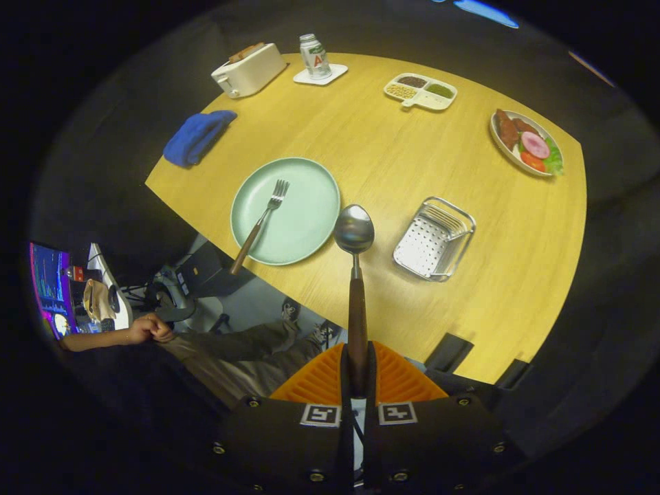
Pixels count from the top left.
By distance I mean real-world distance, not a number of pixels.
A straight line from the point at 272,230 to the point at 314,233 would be 59 mm long.
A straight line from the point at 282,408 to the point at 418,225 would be 253 mm long.
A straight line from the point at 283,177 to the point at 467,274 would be 288 mm long.
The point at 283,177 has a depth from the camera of 295 mm.
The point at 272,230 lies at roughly 295 mm from the camera.
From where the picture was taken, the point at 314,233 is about 284 mm away.
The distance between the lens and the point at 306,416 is 61 mm.
